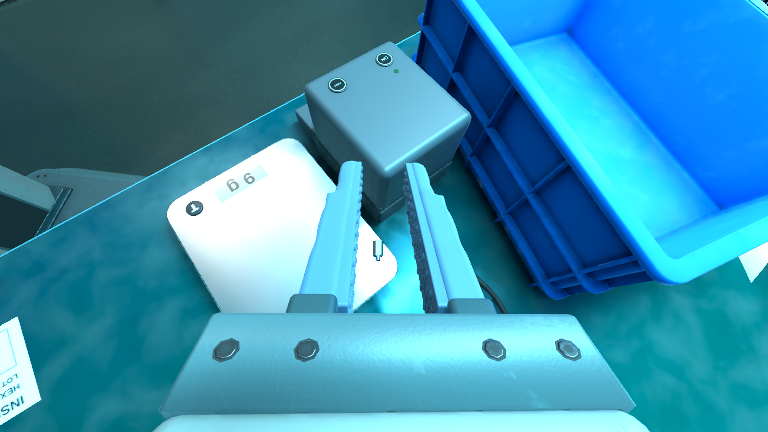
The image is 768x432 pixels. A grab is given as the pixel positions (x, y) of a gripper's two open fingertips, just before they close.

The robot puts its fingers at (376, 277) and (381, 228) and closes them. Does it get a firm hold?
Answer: Yes

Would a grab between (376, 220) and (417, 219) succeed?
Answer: No

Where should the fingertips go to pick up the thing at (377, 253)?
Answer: [[362, 251], [392, 252]]

